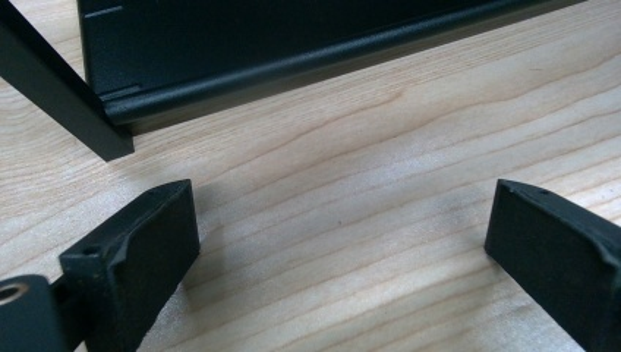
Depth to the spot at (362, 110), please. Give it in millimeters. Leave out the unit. 160
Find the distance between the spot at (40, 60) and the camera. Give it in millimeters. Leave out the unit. 99
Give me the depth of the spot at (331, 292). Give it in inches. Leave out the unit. 4.8
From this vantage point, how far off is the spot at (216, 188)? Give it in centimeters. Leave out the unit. 14.2
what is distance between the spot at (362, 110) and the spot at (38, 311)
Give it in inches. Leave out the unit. 5.5
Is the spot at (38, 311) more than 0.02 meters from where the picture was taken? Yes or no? yes
